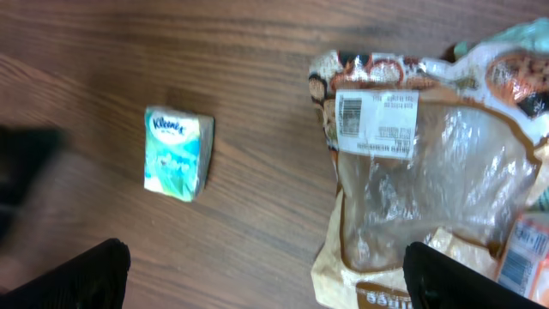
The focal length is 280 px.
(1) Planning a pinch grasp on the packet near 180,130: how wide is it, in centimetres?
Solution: 5.3 centimetres
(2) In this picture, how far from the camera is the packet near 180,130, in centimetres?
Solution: 22.1 centimetres
